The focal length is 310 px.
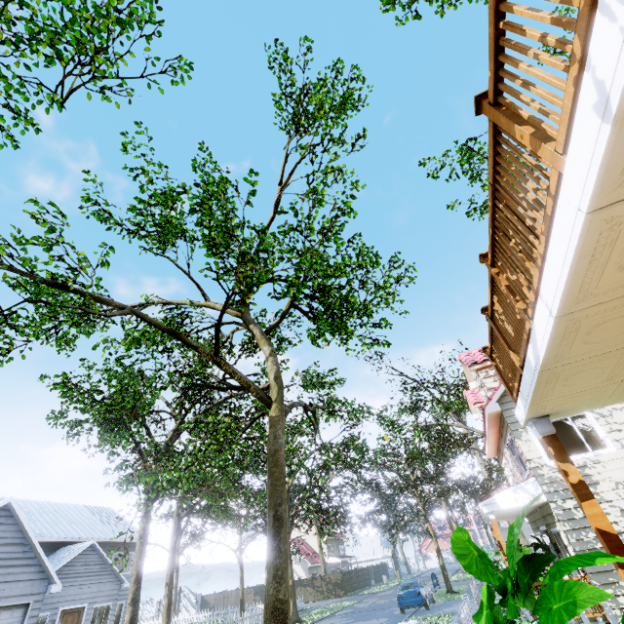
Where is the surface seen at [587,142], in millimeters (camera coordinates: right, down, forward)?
(1236, -759, 1400)

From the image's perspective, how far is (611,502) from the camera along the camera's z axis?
9.34 meters

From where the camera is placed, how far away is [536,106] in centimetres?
177

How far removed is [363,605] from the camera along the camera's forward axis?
25734mm

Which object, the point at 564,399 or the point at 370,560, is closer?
the point at 564,399

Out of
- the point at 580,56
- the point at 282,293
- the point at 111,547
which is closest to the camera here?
the point at 580,56

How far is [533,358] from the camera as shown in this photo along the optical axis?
3037mm

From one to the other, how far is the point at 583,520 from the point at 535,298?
36.6 ft

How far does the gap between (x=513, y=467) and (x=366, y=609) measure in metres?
18.6

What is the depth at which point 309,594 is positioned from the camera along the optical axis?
37906mm

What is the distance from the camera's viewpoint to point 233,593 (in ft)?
136

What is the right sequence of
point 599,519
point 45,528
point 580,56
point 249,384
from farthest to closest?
1. point 45,528
2. point 249,384
3. point 599,519
4. point 580,56

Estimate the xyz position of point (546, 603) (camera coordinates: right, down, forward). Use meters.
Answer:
(1.32, 1.64, 1.75)

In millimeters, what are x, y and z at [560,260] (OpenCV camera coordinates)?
(1563, -322, 1965)

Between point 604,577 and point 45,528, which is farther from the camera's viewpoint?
point 45,528

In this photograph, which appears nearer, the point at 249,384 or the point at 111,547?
the point at 249,384

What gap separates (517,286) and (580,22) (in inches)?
84.3

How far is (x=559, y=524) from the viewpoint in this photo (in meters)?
9.73

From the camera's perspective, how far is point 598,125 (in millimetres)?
1311

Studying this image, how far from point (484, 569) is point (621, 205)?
96.7 inches

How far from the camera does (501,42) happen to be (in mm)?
1847

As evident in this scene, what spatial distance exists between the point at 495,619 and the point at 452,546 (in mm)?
473

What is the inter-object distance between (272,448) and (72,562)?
72.5 feet
